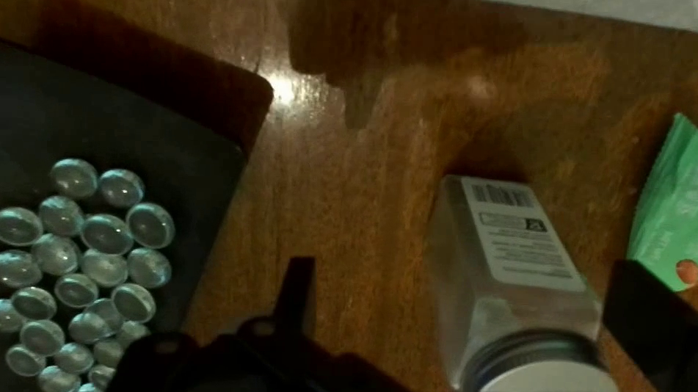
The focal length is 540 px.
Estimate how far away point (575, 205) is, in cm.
23.4
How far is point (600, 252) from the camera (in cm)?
24.6
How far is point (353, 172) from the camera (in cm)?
22.8
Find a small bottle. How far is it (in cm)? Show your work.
Location: (514, 247)
Endpoints: (435, 303), (586, 280)
Apparent span = sqrt((586 - 435)**2 + (303 - 280)**2) = 153 px
Actual span ~ 5.0 cm
Depth = focal length * actual span / apparent span = 540 * 5.0 / 153 = 17.6 cm
